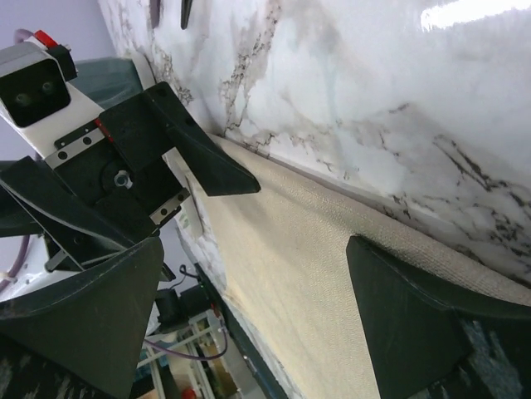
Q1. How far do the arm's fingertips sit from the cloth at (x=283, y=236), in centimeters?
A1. Around 7.6 cm, I'd say.

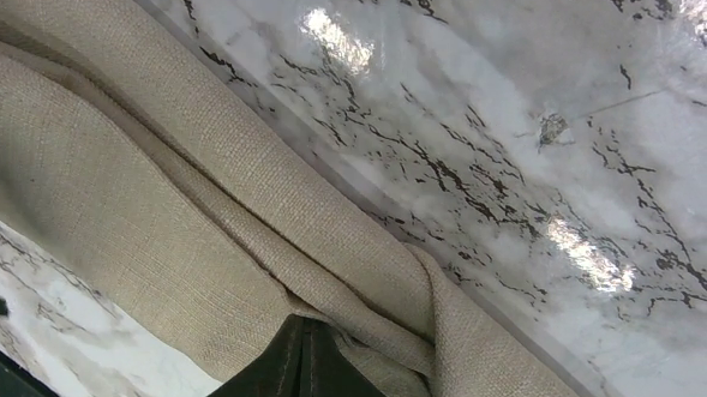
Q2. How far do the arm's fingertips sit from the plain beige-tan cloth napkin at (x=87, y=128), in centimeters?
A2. Around 8.4 cm, I'd say.

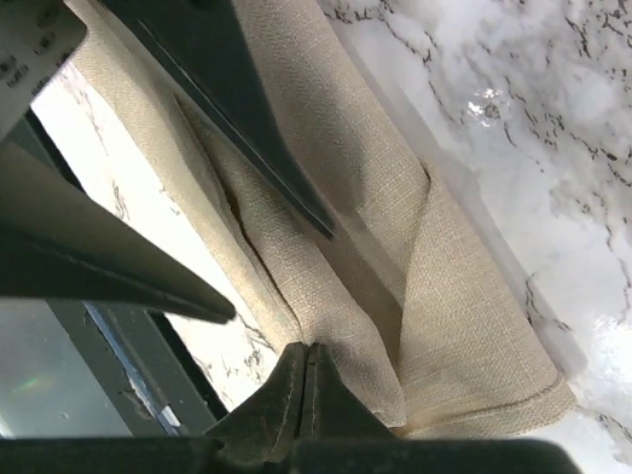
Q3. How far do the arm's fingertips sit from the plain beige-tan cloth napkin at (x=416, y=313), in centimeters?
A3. Around 3.5 cm, I'd say.

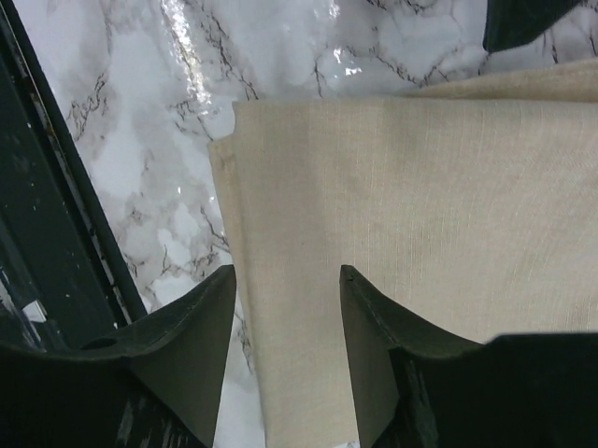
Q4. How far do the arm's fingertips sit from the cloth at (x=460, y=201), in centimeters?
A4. Around 11.9 cm, I'd say.

